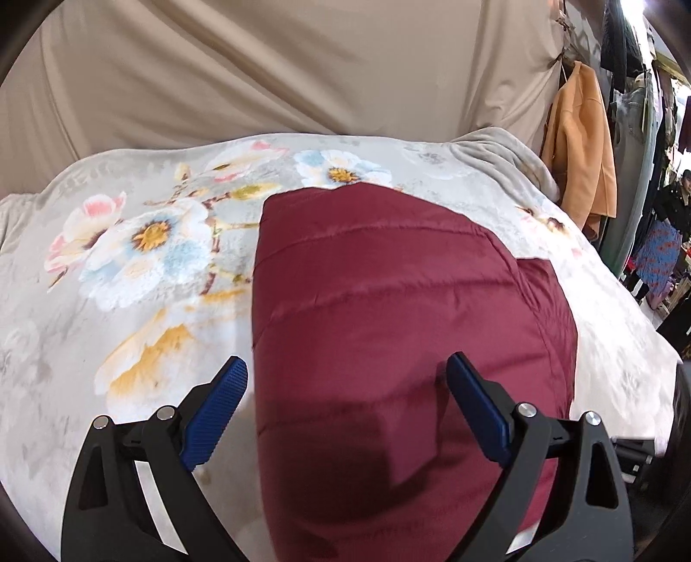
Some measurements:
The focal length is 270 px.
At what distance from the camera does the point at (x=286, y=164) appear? Approx. 42 cm.
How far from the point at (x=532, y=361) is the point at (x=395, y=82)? Approx. 59 cm.
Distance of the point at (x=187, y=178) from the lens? Approx. 41 cm.
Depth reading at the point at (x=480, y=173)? Approx. 52 cm.
